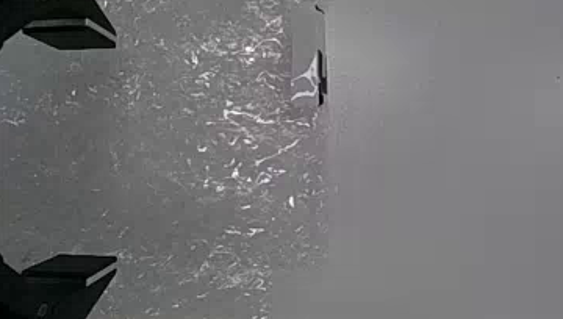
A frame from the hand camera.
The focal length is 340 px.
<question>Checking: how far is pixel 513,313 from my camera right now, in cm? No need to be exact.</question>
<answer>About 23 cm from the camera.</answer>
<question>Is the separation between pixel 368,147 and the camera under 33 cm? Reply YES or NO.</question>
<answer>YES</answer>
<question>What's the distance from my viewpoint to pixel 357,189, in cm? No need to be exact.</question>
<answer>The depth is 22 cm.</answer>
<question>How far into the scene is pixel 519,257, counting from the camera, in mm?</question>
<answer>Estimated at 232 mm.</answer>
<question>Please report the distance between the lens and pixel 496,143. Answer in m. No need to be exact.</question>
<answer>Pixel 496,143 sits about 0.23 m away.</answer>
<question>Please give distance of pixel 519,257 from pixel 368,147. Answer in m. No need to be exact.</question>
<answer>It comes to 0.13 m.</answer>
